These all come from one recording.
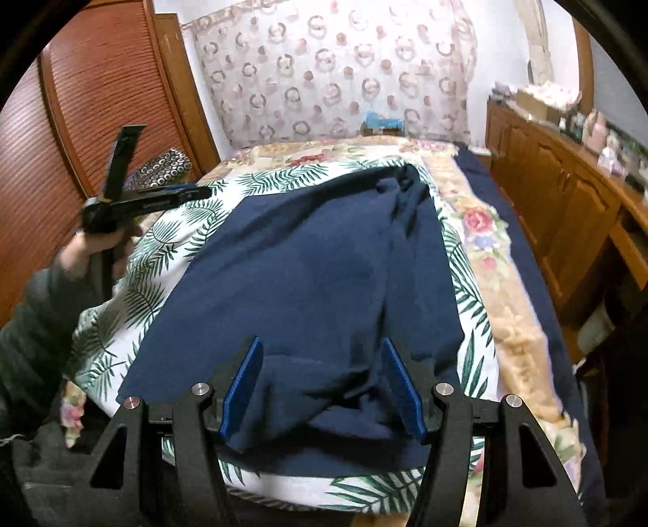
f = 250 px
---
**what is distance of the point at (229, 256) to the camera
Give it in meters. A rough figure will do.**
0.29 m

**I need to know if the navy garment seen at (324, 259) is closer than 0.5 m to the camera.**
yes

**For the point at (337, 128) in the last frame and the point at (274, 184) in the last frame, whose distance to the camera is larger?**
the point at (337, 128) in the last frame

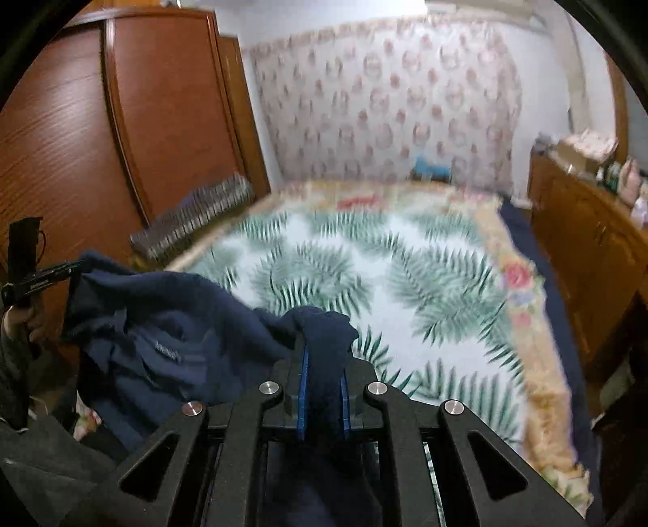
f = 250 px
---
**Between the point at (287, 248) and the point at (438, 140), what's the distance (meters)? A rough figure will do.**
1.85 m

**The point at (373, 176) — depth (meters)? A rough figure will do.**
2.03 m

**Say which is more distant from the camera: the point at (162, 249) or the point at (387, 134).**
the point at (387, 134)

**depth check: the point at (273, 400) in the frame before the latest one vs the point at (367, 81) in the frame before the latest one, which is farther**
the point at (367, 81) in the frame before the latest one

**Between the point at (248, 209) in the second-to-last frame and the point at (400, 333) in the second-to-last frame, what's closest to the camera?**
the point at (400, 333) in the second-to-last frame

